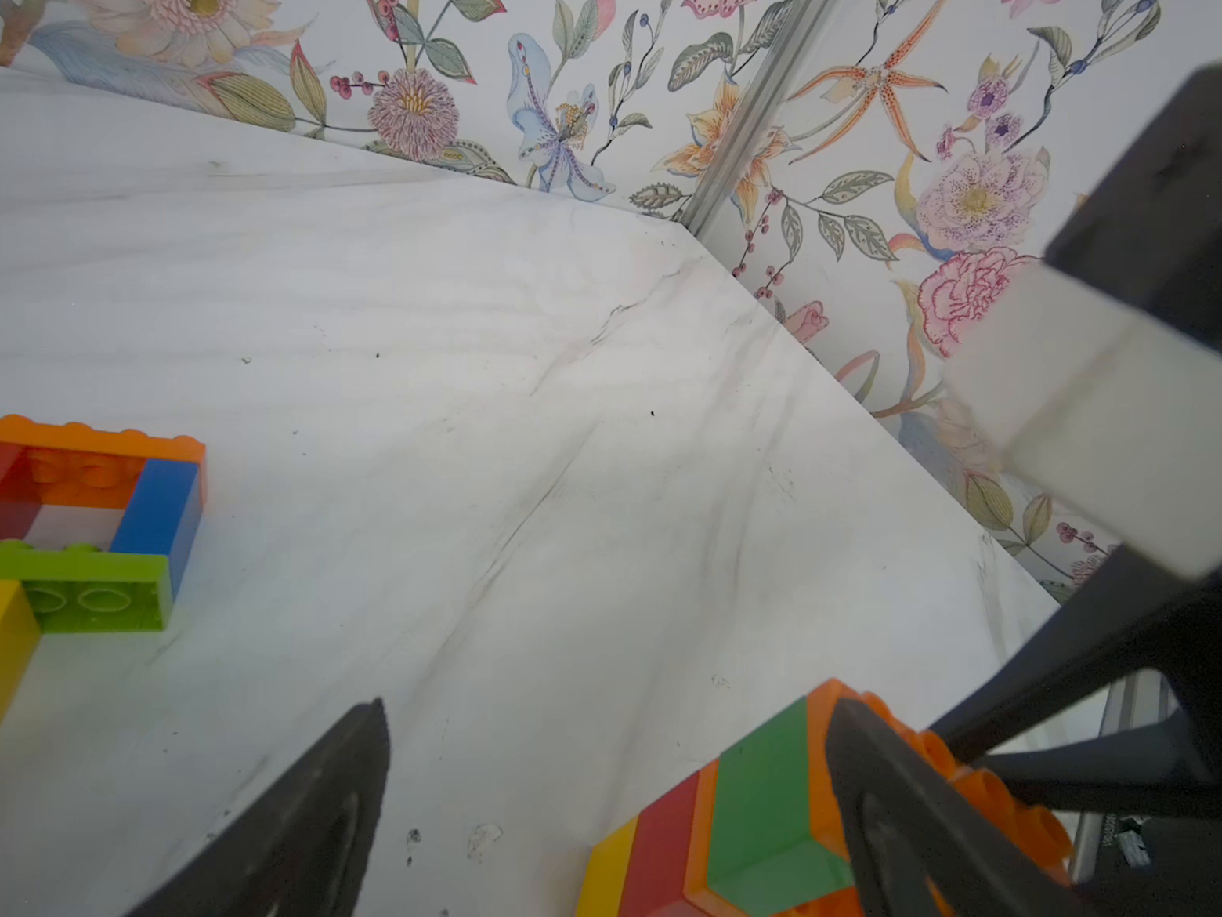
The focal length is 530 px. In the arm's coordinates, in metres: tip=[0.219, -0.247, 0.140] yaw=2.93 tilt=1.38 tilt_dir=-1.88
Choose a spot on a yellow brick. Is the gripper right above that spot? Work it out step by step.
Yellow brick: at (620, 849)
Where the gripper would land: (431, 903)
Error right in the picture ≈ 0.052 m
Error up in the picture ≈ 0.011 m
Picture right, in the arm's axes = (cos(yaw), sin(yaw)) = (cos(2.93), sin(2.93)) = (-0.978, 0.210)
Picture up, in the arm's axes = (-sin(yaw), cos(yaw)) = (-0.210, -0.978)
Move = error right × picture right + error up × picture up = 0.052 × (-0.978, 0.210) + 0.011 × (-0.210, -0.978) = (-0.053, 0.000) m
Goal = tip + move = (0.219, -0.247) + (-0.053, 0.000) = (0.166, -0.247) m
Length of the move = √((-0.053)² + 0.000²) = 0.053 m
Lined up (within 0.02 m)? 0.053 ≥ 0.02, so no
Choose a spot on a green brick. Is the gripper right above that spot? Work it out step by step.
Green brick: at (771, 869)
Where the gripper would land: (431, 903)
Error right in the picture ≈ 0.048 m
Error up in the picture ≈ -0.010 m (as if seen from straight overhead; perspective puts the point's pixel above the landing spot)
Picture right, in the arm's axes = (cos(yaw), sin(yaw)) = (cos(2.93), sin(2.93)) = (-0.978, 0.210)
Picture up, in the arm's axes = (-sin(yaw), cos(yaw)) = (-0.210, -0.978)
Move = error right × picture right + error up × picture up = 0.048 × (-0.978, 0.210) + (-0.010) × (-0.210, -0.978) = (-0.045, 0.020) m
Goal = tip + move = (0.219, -0.247) + (-0.045, 0.020) = (0.174, -0.227) m
Length of the move = √((-0.045)² + 0.020²) = 0.049 m
Lined up (within 0.02 m)? 0.049 ≥ 0.02, so no
